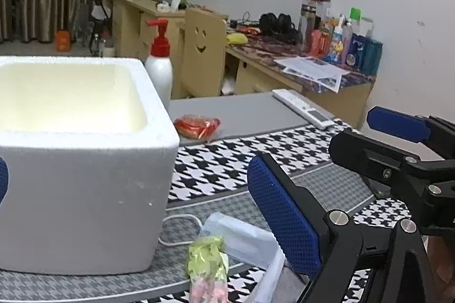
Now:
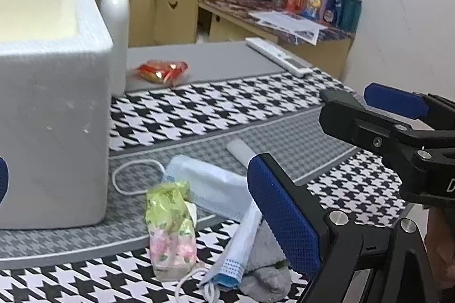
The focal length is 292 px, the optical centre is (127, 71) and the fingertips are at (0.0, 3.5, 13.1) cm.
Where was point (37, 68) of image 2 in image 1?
[119, 159]
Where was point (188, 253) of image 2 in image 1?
[221, 295]
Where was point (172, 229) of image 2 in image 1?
[210, 276]
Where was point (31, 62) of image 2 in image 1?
[114, 155]
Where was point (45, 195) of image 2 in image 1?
[100, 248]
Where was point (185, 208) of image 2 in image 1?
[220, 259]
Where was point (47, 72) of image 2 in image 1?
[126, 163]
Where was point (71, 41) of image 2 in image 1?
[144, 134]
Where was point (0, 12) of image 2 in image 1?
[58, 82]
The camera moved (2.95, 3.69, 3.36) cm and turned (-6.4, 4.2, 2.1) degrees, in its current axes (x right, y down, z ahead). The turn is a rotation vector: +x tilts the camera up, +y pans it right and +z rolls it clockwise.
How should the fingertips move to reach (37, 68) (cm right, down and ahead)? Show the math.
Match in image 1: (119, 159)
Lens distortion: small
Without the rotation = (119, 159) rotated by (6.4, -4.2, -2.1) degrees = (101, 125)
Disparity in x = 101 - 37 = 64 px
Pixels from centre = 101 - 127 = -26 px
Depth = (focal length × move right - pixels from centre × move ahead) / disparity = (292 × 2.95 - (-26) × 3.36) / 64 = (861.4 - (-87.36)) / 64 = 948.76 / 64 = 14.8 cm
Right of the camera = (x - centre x) × depth / focal length = (37 - 127) × 14.8 / 292 = -4.6 cm
Down from the camera = (y - centre y) × depth / focal length = (68 - 71) × 14.8 / 292 = -0.2 cm
Offset = (right, down, depth) - fingertips = (-4.6, -0.2, 14.8) - (0.0, 3.5, 13.1) = (-4.6, -3.7, 1.7) cm
Between the fingers? no
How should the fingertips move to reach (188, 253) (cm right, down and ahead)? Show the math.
Match in image 1: (221, 295)
Lens distortion: too large to triangulate
Depth ≈ 18.7 cm
Right of the camera ≈ 4.7 cm
Down from the camera ≈ 13.9 cm
Offset = (right, down, depth) - fingertips = (4.7, 13.9, 18.7) - (0.0, 3.5, 13.1) = (4.7, 10.4, 5.6) cm
Between the fingers? no
